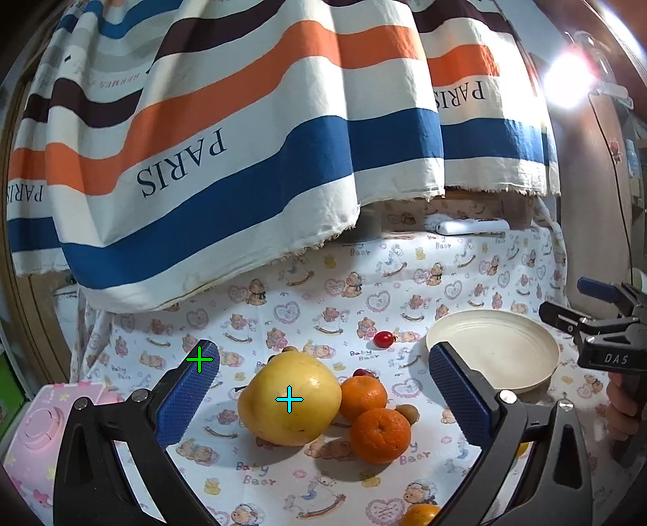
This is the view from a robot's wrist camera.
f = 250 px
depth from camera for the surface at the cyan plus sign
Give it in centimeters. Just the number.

16.4

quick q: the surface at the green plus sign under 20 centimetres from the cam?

Yep.

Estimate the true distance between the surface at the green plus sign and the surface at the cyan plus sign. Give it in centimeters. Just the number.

9.8

